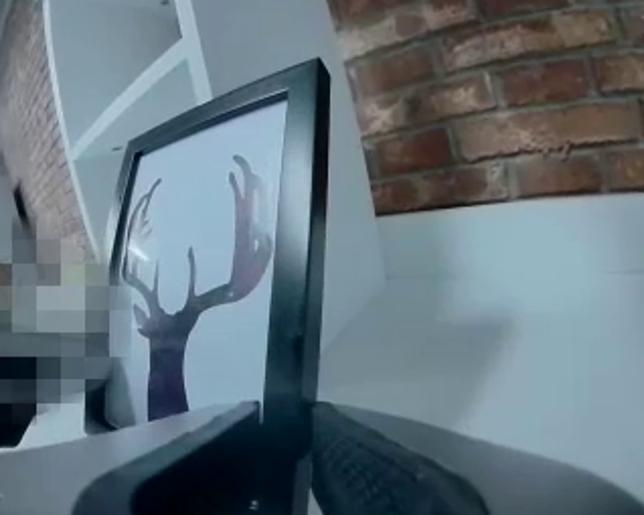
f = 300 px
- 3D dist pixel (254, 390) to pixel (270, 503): 0.05 m.
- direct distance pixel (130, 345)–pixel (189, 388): 0.05 m.
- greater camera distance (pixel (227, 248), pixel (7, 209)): Pixel (7, 209).
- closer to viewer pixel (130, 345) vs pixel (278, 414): Pixel (278, 414).
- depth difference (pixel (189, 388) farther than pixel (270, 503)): 0.02 m.
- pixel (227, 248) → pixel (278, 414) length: 0.07 m.
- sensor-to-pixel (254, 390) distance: 0.11 m.
